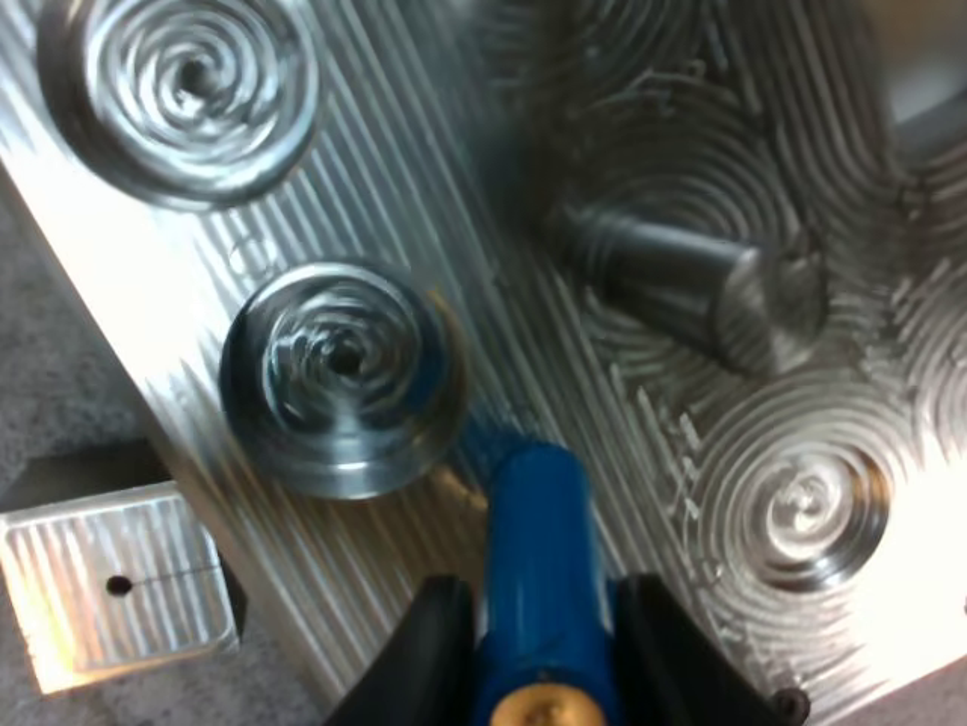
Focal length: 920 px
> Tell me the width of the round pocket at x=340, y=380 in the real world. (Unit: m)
About 0.040 m.
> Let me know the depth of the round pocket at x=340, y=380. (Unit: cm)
About 15.7 cm.
